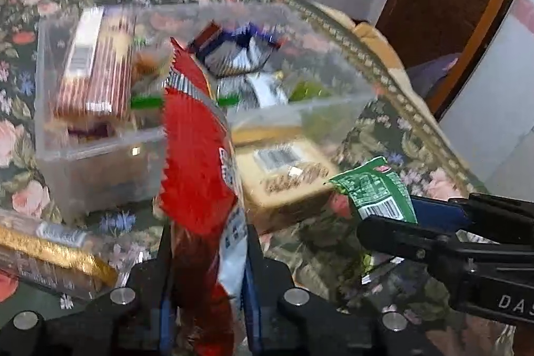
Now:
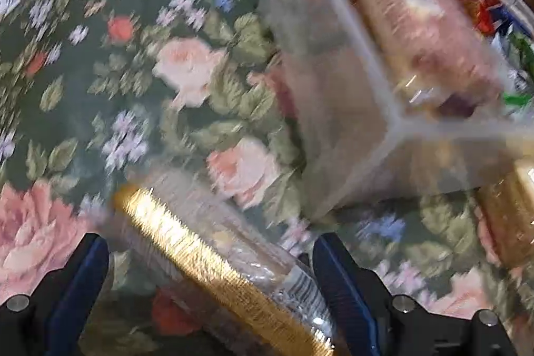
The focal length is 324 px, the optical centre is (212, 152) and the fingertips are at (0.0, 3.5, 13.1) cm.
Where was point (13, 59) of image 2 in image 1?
out of view
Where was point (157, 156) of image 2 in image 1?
out of view
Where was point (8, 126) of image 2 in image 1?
out of view
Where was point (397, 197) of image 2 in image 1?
[126, 202]
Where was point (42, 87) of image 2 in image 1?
out of view
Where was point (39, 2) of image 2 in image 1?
out of view
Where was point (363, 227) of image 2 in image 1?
[103, 224]
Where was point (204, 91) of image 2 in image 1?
[9, 156]
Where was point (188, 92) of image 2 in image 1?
out of view
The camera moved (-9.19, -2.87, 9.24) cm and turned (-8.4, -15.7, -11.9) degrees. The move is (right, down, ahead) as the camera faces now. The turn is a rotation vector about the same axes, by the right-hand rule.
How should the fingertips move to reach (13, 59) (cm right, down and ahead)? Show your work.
Same point in image 1: out of view, so can't triangulate
Depth: about 20.0 cm
Right of the camera: about -14.7 cm
Down from the camera: about -6.8 cm
Offset = (right, down, depth) - fingertips = (-14.7, -6.8, 20.0) - (0.0, 3.5, 13.1) = (-14.7, -10.3, 6.9) cm
Between the fingers? no
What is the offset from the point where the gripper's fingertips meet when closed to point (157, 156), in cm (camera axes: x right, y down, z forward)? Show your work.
Same point in image 1: out of view, so can't triangulate
Depth: about 16.0 cm
Right of the camera = (x - centre x) * depth / focal length = (157 - 212) * 16.0 / 324 = -2.7 cm
Down from the camera = (y - centre y) * depth / focal length = (156 - 152) * 16.0 / 324 = 0.2 cm
Offset = (right, down, depth) - fingertips = (-2.7, 0.2, 16.0) - (0.0, 3.5, 13.1) = (-2.7, -3.3, 2.9) cm
Between the fingers? no
